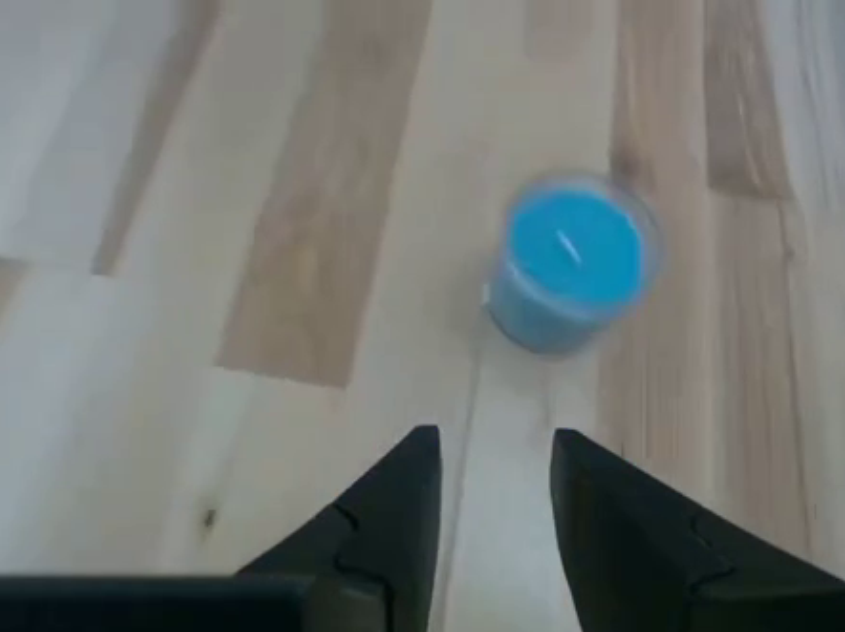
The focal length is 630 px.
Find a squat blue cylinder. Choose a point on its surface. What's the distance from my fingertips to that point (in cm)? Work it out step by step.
Where the fingertips would meet: pixel (502, 454), depth ≈ 10.9 cm
Squat blue cylinder: pixel (580, 247), depth ≈ 20.0 cm
Ahead = object depth − fingertip depth = 20.0 − 10.9 = 9.1 cm
Right of the fingertips ≈ 3.4 cm
Down from the fingertips ≈ -5.1 cm
Distance = √(ahead² + right² + down²) = √(9.1² + 3.4² + (-5.1)²) = 11.0 cm
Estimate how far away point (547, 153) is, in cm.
25.7
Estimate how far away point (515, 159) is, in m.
0.254
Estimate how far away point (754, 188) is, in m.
0.262
